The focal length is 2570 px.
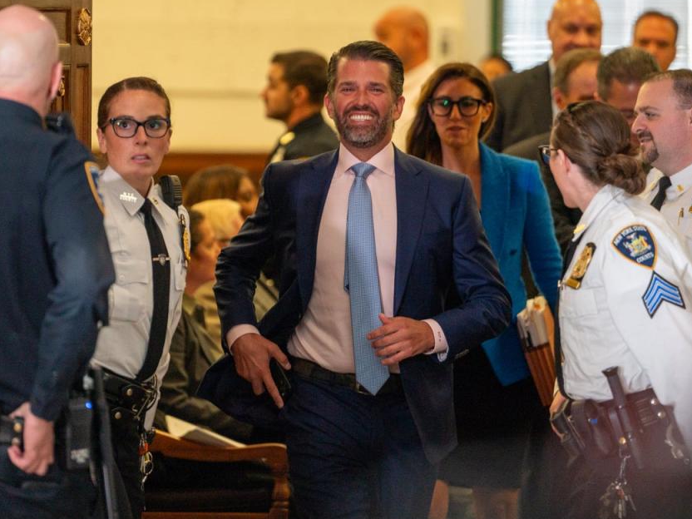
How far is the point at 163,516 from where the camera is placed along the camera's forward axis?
335 inches

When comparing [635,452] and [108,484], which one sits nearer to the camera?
[108,484]

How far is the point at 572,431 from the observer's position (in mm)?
6696

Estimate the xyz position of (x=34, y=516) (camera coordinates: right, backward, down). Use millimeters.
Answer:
(-638, -5269, 526)

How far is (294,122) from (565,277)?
214 inches

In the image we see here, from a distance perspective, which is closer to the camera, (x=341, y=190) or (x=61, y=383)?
(x=61, y=383)

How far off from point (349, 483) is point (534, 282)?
266cm

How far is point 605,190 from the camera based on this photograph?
6.84 m

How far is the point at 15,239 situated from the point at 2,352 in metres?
0.24

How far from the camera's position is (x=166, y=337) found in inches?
263

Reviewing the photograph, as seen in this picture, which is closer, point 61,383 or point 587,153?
point 61,383

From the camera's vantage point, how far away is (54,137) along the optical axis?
5214 mm

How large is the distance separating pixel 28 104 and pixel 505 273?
11.9 ft

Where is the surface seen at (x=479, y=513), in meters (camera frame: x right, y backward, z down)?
(0.48, -9.26, 0.91)

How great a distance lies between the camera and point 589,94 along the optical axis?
10.3 metres

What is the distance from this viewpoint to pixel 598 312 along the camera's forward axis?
6559 mm

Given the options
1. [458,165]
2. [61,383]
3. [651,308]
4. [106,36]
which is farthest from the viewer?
[106,36]

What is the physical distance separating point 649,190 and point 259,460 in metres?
1.70

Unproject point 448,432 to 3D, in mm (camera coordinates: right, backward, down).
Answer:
(280, -7004, 472)

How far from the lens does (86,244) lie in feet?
16.6

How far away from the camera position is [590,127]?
689 centimetres

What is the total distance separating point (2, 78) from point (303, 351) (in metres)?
2.04

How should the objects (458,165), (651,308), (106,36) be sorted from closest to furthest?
(651,308) < (458,165) < (106,36)
